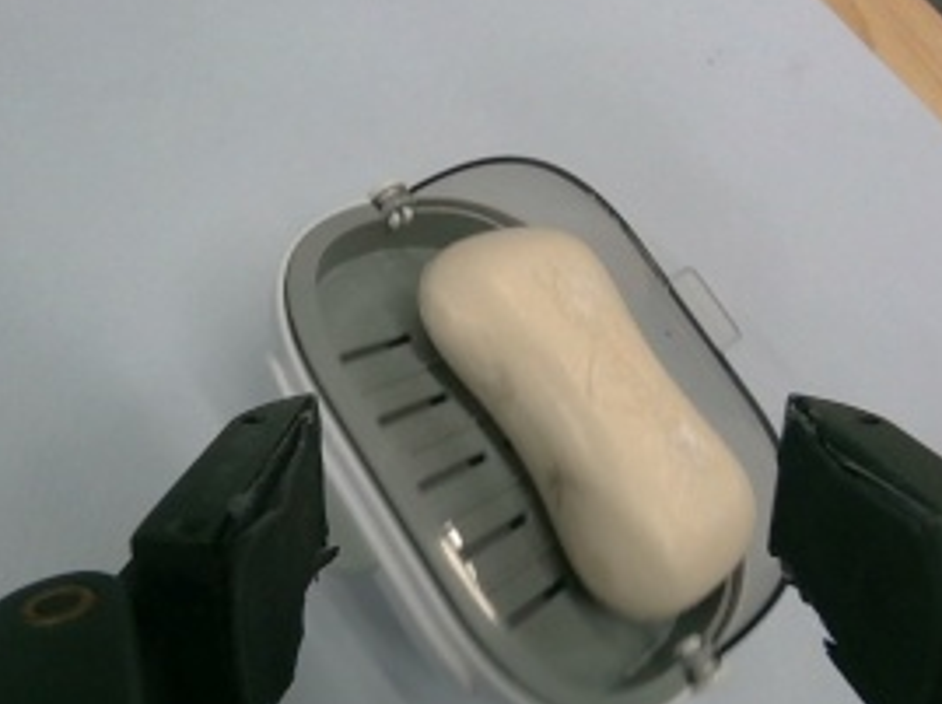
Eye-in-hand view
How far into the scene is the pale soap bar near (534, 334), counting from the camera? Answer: approx. 16.1 centimeters
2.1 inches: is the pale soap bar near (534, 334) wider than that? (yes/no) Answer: no
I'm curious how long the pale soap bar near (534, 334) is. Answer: approx. 8.9 centimeters
